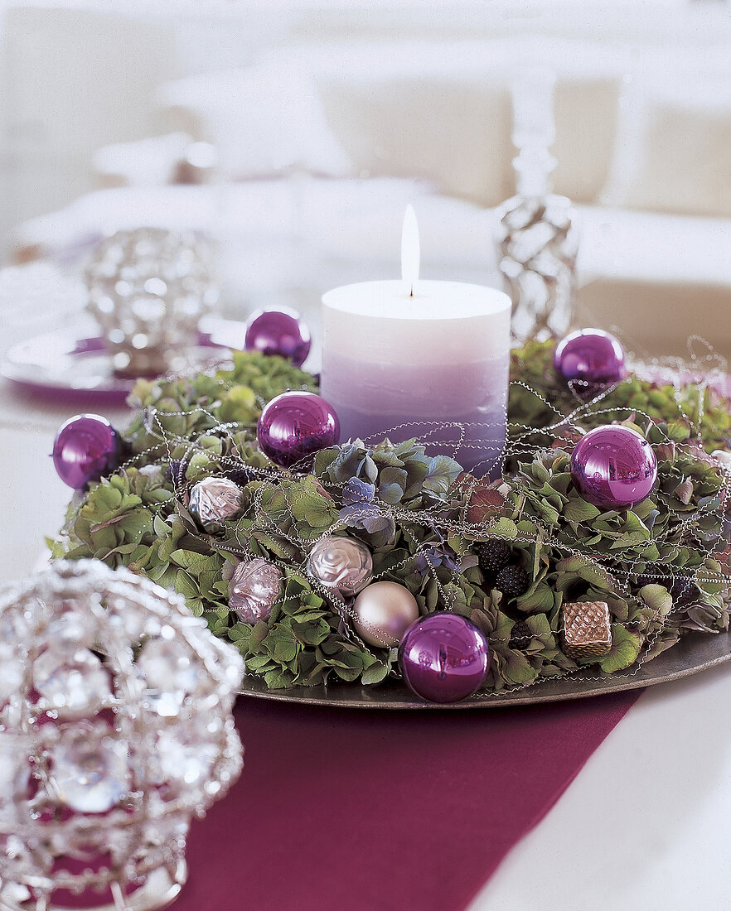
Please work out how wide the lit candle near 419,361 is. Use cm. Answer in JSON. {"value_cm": 10.3}
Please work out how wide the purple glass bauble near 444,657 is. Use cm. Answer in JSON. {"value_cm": 3.9}
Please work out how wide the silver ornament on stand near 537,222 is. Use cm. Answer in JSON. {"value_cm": 5.3}
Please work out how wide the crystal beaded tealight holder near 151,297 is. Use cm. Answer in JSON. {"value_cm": 10.4}
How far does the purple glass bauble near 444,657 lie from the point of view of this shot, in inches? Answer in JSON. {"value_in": 25.9}
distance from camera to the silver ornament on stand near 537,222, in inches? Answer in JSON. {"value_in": 43.9}
